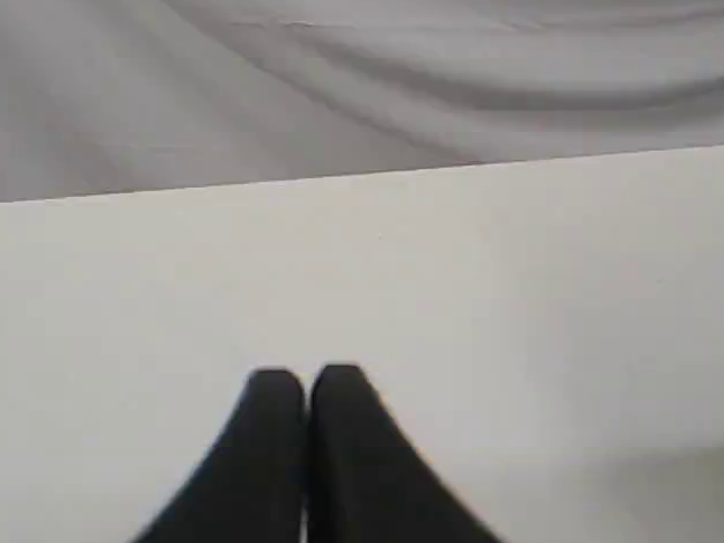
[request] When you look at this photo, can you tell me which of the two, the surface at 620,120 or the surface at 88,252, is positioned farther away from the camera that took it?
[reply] The surface at 620,120
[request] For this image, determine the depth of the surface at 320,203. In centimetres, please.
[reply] 66.4 centimeters
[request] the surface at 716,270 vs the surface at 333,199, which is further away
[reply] The surface at 333,199
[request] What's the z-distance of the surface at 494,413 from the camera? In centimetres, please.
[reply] 46.6 centimeters
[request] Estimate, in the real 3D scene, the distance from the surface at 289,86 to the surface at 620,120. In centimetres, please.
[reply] 43.5 centimeters
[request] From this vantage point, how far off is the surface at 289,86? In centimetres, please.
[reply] 131.9 centimeters
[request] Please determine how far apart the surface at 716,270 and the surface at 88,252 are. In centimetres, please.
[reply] 35.7 centimeters
